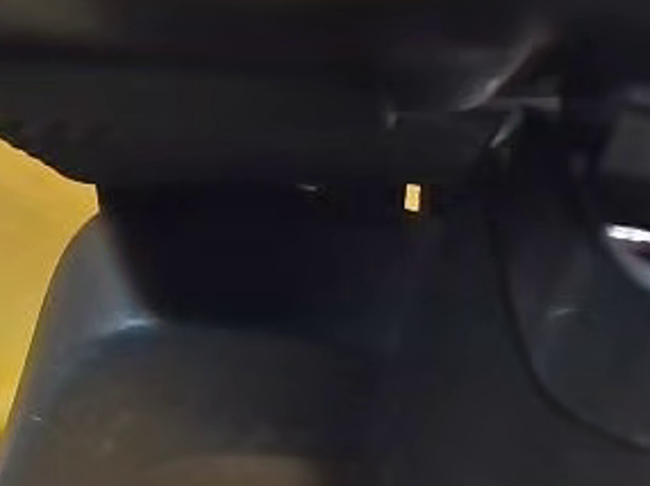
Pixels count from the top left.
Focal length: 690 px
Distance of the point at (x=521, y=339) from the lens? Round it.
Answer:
The point at (x=521, y=339) is at a depth of 0.06m.
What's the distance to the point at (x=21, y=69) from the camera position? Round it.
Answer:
In camera coordinates, the point at (x=21, y=69) has a depth of 0.06m.
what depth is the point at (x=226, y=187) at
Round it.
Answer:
From the lens, the point at (x=226, y=187) is about 0.08m away.
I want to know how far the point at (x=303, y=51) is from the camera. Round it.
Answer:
The depth of the point at (x=303, y=51) is 0.06m.
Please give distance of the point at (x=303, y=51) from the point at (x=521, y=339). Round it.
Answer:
The real-world distance between the point at (x=303, y=51) and the point at (x=521, y=339) is approximately 0.03m.
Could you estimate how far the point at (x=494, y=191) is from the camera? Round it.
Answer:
The point at (x=494, y=191) lies at roughly 0.06m from the camera.
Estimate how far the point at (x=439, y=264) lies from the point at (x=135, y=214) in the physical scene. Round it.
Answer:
Going straight from the point at (x=135, y=214) to the point at (x=439, y=264) covers 0.03m.
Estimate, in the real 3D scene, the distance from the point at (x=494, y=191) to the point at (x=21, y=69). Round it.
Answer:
Between the point at (x=494, y=191) and the point at (x=21, y=69), the distance is 0.04m.
